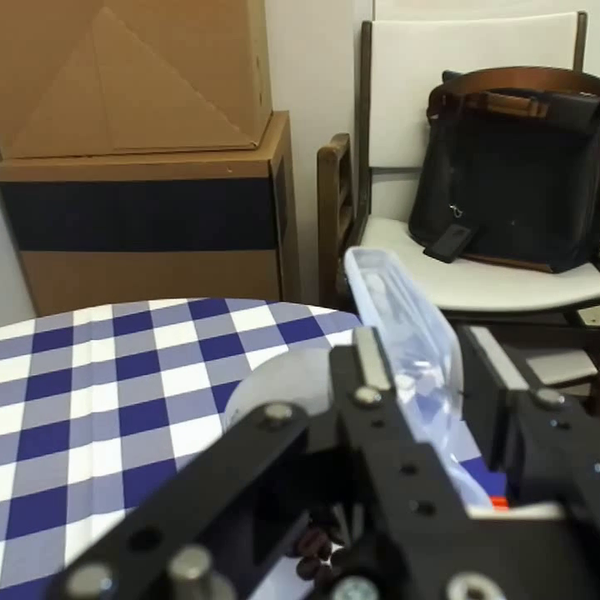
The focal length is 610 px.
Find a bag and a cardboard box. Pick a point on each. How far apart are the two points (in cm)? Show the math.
Bag: pixel (529, 172), depth ≈ 113.9 cm
Cardboard box: pixel (115, 76), depth ≈ 108.5 cm
Gap in the image plane ≈ 77.1 cm
Depth gap = 113.9 − 108.5 = 5.4 cm
Total distance = √(gap in the image plane² + depth gap²) = √(77.1² + 5.4²) = 77.3 cm
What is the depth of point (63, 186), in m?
1.18
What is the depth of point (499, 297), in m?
1.12
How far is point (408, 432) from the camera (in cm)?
11.4
